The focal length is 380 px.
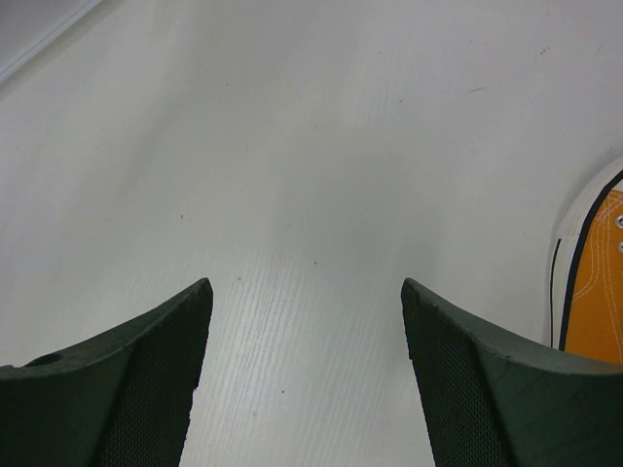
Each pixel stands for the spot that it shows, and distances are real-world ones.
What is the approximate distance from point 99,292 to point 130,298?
0.034 m

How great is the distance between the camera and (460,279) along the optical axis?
0.289m

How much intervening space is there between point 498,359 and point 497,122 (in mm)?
289

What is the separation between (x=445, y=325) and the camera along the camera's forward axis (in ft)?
0.326

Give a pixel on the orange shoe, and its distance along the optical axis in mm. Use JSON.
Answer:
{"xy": [596, 292], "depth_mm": 237}

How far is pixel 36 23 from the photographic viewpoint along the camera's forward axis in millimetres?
436

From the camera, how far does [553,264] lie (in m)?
0.271

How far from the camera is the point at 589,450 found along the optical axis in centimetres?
5.4

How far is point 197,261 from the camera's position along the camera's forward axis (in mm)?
338

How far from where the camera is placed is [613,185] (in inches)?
9.82

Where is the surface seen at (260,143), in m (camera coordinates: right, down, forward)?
(-0.045, -0.084, 0.350)

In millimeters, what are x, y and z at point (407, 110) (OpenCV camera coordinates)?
(84, -107, 328)

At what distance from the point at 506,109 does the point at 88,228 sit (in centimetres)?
39.5

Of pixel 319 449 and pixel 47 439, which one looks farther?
pixel 319 449

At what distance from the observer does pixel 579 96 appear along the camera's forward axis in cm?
30.0

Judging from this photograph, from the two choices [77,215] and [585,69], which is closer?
[585,69]

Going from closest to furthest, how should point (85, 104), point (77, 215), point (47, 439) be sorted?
point (47, 439) → point (77, 215) → point (85, 104)

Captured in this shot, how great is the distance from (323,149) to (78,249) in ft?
0.838
